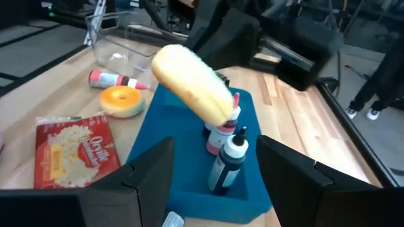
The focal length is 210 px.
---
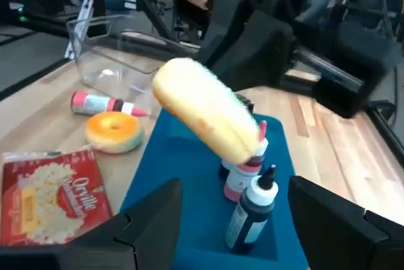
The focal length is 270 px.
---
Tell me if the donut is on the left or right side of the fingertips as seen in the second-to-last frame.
left
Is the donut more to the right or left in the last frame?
left
